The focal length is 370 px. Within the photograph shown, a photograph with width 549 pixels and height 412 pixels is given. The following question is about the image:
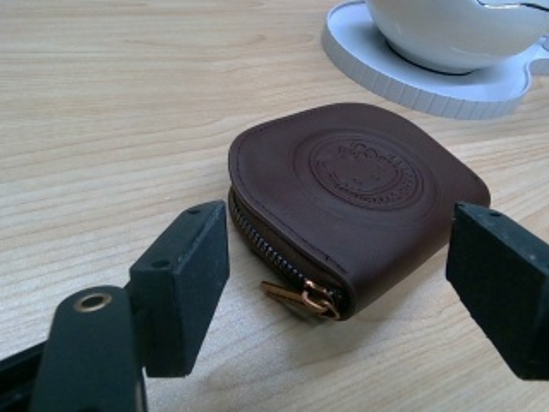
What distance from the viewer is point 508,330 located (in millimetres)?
74

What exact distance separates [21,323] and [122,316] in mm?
86

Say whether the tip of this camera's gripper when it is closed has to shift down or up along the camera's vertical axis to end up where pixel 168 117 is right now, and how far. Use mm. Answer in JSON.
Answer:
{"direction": "up", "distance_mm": 55}

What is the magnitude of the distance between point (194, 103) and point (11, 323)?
13.8 centimetres

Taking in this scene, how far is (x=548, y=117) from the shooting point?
26.8cm

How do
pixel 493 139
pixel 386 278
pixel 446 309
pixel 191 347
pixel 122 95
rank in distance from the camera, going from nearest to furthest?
pixel 191 347, pixel 386 278, pixel 446 309, pixel 122 95, pixel 493 139

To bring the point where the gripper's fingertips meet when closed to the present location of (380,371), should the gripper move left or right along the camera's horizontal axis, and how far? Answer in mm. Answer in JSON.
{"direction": "right", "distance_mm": 19}

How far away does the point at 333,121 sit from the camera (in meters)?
0.18

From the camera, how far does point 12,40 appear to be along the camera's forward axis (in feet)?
0.77

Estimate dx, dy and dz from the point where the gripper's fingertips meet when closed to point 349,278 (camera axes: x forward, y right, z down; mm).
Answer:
(2, 5, 15)

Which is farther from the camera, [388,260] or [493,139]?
[493,139]

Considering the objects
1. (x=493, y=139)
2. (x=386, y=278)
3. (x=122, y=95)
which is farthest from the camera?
(x=493, y=139)

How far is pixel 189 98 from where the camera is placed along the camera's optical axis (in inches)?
8.65

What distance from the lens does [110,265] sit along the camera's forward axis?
0.470 feet

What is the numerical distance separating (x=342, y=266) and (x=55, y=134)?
6.02 inches

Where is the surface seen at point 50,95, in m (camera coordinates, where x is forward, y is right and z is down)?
(0.205, -0.117, -0.058)

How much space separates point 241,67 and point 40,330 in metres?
0.19

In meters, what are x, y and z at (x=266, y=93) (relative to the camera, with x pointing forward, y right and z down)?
(0.235, -0.004, -0.071)

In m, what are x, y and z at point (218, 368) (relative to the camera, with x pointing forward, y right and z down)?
(0.124, -0.018, 0.053)

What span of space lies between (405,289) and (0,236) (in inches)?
6.24

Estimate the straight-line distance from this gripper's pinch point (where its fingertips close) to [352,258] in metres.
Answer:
0.01

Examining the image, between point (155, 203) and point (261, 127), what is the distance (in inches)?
2.22

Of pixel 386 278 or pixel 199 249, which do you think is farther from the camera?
pixel 386 278

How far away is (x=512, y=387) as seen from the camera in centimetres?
12.9

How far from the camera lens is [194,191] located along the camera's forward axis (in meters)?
0.17

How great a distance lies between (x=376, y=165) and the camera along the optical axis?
0.513ft

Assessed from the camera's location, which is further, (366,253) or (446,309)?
(446,309)
